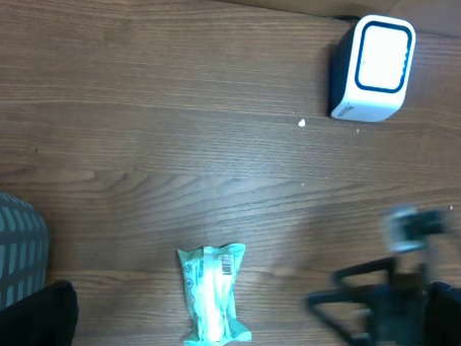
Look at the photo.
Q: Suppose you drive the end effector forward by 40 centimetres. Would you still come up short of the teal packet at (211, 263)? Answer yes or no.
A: No.
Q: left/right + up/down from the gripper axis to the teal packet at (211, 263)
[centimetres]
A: Left by 4.3 centimetres, down by 19.2 centimetres.
